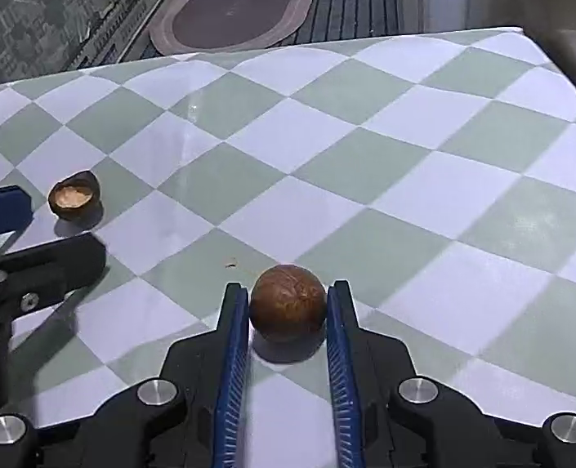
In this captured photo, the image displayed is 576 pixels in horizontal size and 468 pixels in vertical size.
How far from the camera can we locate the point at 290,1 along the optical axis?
1125mm

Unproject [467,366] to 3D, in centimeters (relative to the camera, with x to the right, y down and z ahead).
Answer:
(4.3, 3.3, 11.4)

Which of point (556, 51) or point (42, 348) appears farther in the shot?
point (556, 51)

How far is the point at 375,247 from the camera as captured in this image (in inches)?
5.67

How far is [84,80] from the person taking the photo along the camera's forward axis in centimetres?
21.6

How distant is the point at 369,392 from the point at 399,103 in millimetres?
123

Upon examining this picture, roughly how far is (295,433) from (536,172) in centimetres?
10.3

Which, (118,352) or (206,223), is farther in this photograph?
(206,223)

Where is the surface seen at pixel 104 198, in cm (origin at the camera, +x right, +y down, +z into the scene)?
(-6.9, -1.2, 18.1)

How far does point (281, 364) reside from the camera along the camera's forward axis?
0.413 feet

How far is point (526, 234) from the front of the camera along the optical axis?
0.13 meters

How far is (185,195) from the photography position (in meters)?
0.17

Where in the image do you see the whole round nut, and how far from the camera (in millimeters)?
(288,300), 123 millimeters

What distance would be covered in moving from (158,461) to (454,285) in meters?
0.09

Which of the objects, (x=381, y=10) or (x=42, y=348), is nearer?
(x=42, y=348)

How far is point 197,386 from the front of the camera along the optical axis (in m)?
0.09

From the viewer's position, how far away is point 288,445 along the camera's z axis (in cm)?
10.9

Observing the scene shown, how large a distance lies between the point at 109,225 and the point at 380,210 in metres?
0.10
